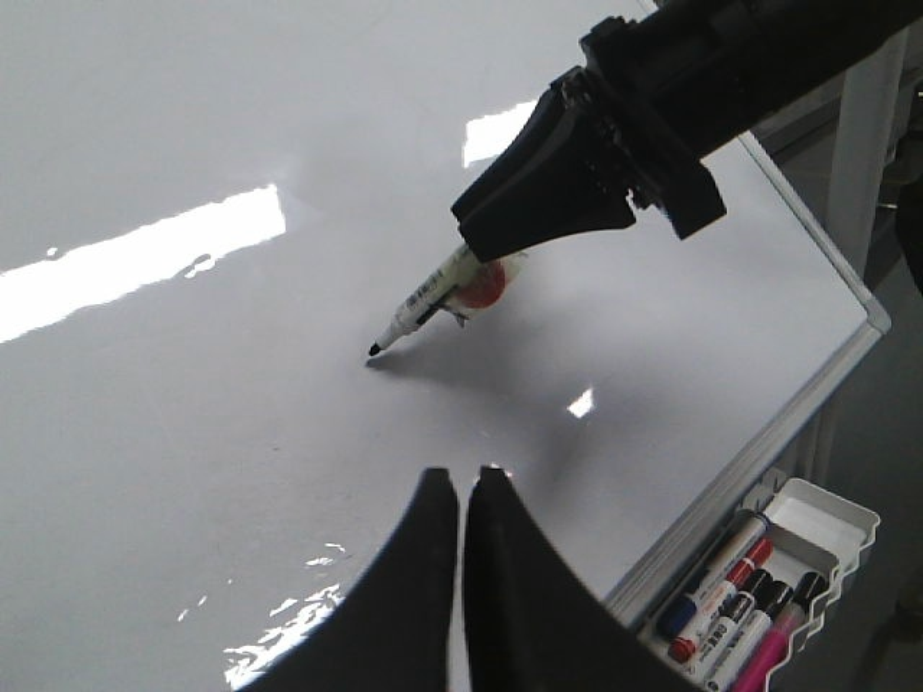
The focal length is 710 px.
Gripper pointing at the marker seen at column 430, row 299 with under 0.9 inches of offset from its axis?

No

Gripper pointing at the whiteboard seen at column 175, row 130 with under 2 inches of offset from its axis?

No

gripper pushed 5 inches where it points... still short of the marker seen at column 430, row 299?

Yes

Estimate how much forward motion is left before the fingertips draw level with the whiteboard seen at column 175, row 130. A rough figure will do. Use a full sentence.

In the gripper's forward direction, the gap from the tips to the whiteboard seen at column 175, row 130 measures 10 inches.

